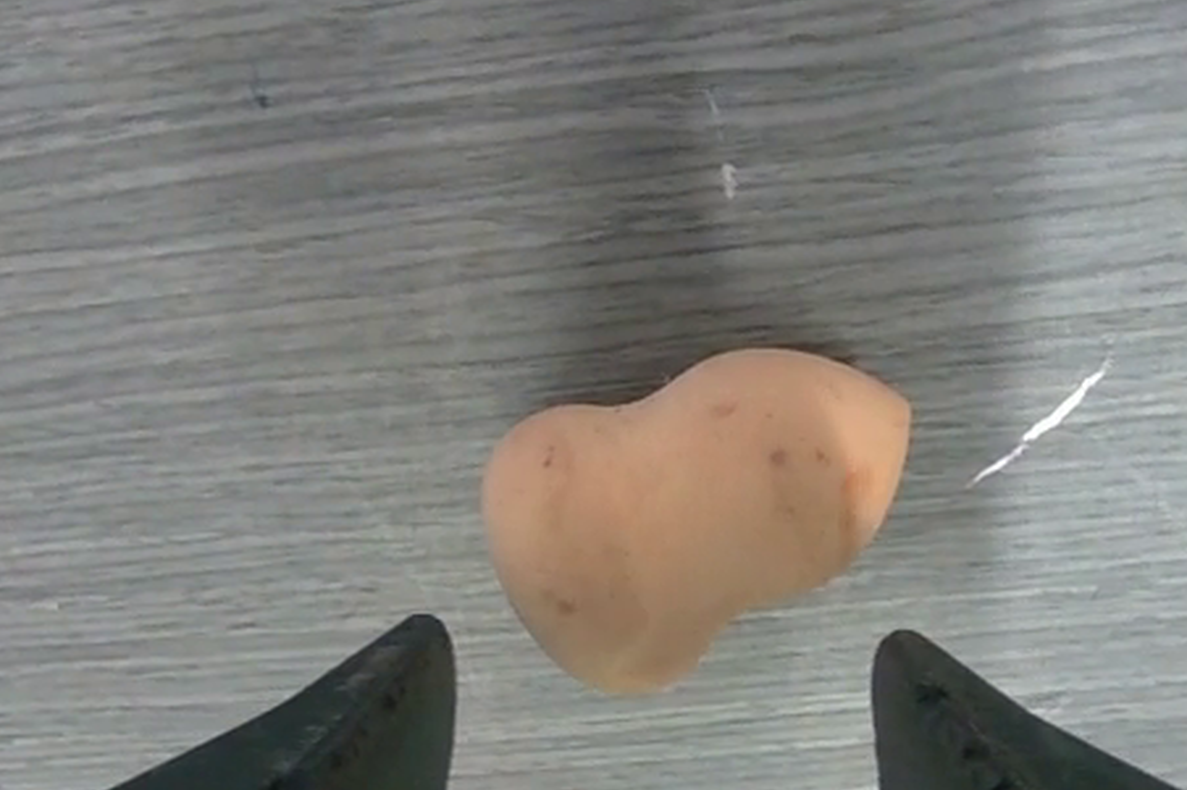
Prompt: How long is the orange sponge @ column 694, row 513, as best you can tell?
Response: 0.052 m.

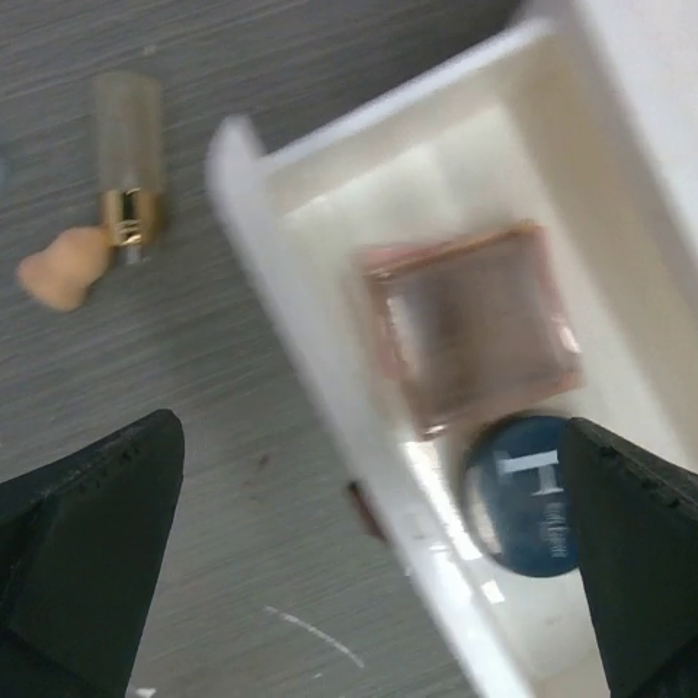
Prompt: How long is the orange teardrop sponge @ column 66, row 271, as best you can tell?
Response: 0.053 m.

